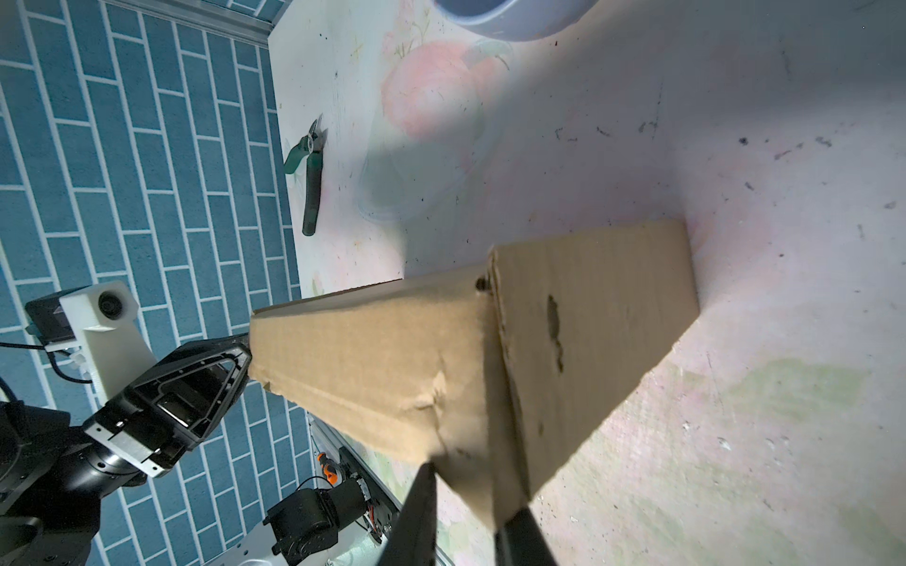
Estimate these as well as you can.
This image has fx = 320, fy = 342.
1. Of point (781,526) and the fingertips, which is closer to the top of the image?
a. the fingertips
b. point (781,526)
a. the fingertips
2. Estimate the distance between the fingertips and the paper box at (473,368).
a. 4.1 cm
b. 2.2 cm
a. 4.1 cm
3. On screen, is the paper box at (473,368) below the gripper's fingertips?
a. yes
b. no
b. no
